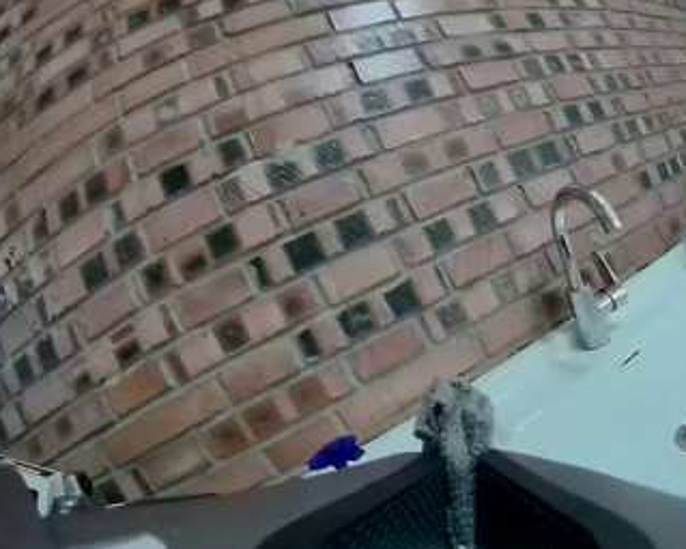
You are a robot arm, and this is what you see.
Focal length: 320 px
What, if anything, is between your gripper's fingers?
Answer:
My gripper is holding a fuzzy grey piece of material that looks like a cloth.
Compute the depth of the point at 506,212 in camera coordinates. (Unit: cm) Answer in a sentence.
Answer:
The picture puts the point at 506,212 at a depth of 48.2 cm.
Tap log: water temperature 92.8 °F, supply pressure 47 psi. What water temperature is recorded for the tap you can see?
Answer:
The tap's recorded water temperature is 92.8 °F.
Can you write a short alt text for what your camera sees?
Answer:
A gripper holds something grey and fuzzy near a white sink with a curved chrome tap, in front of a brick wall.
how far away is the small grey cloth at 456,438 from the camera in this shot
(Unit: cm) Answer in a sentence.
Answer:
The estimated depth of the small grey cloth at 456,438 from the camera is 9.5 cm.
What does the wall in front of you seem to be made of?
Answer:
Bricks and mortar
